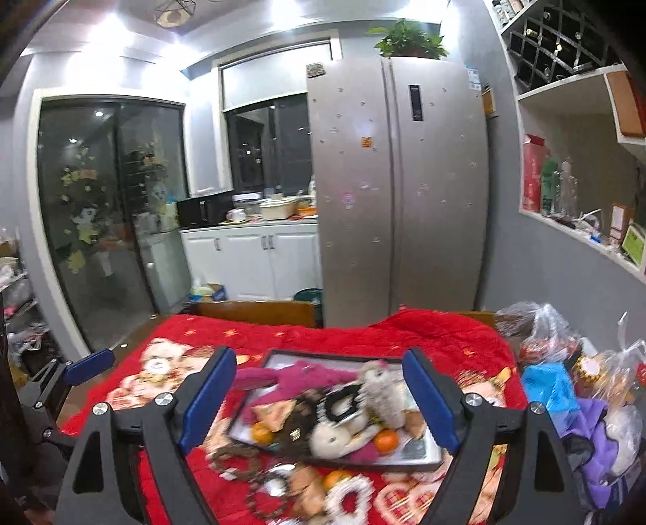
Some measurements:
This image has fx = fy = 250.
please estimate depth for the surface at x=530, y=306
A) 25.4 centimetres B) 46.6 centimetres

B

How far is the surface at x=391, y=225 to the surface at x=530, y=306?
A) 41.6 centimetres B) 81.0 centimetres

B

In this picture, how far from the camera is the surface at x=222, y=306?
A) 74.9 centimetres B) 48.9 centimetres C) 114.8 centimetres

A

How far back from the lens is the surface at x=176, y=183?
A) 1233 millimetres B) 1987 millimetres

B

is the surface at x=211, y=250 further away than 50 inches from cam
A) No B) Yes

B

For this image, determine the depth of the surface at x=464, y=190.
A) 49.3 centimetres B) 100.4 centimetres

B

